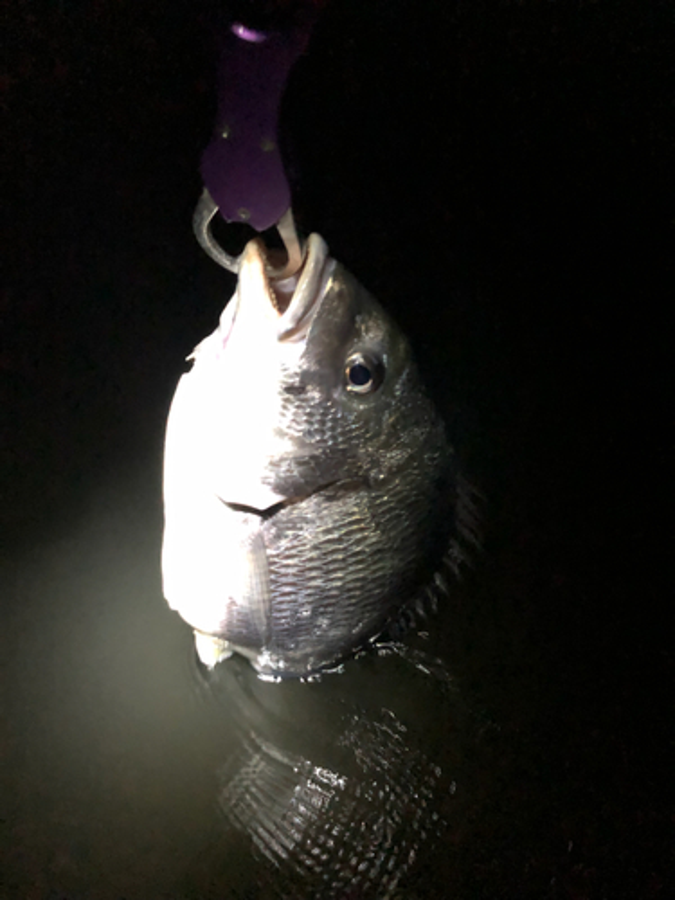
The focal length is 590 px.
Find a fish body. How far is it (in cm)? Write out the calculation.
Pixel: (303, 474)
Opposite edges: (288, 672), (317, 236)
Apparent size = √((317 - 288)² + (672 - 236)²) = 437 px
Real size ≈ 20.0 cm
Distance = focal length × real size / apparent size = 590 × 20.0 / 437 = 27.0 cm
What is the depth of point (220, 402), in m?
0.25
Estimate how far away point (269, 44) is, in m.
0.20
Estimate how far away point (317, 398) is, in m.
0.25
